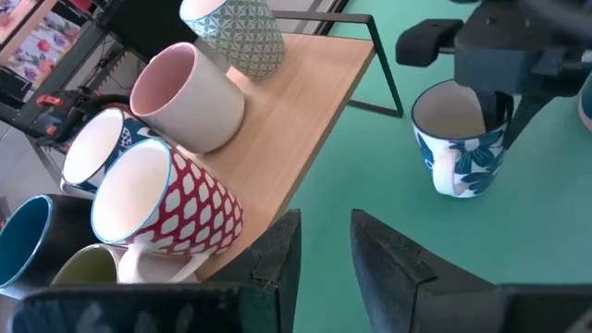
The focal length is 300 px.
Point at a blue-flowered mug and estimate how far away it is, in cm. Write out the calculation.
Position in the image: (461, 148)
Edge pixels: (414, 131), (503, 148)
Size in the image = √((503 − 414)² + (148 − 131)²) = 91 px
True size ≈ 7.8 cm
Depth = focal length × true size ÷ size in the image = 300 × 7.8 ÷ 91 = 25.7 cm
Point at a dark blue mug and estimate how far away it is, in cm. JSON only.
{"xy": [46, 232], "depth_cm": 25.6}
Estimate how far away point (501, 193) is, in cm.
33.5
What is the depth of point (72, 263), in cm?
24.9
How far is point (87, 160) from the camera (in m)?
0.276
